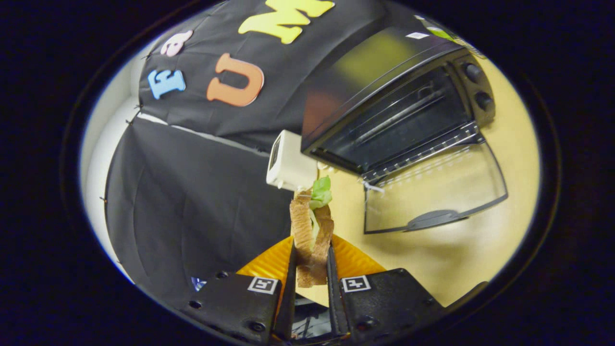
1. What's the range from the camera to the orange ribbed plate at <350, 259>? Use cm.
9.2cm.
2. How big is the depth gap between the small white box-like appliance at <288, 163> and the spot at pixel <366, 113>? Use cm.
28.1cm.
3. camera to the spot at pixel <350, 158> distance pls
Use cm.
27.8cm.
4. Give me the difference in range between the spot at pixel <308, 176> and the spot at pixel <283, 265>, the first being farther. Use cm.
40.2cm.
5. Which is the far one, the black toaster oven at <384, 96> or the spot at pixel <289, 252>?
The black toaster oven at <384, 96>.
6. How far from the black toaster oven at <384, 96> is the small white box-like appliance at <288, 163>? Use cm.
34.7cm.
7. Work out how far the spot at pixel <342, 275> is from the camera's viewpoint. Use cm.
7.3cm.
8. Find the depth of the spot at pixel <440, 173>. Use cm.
20.8cm.
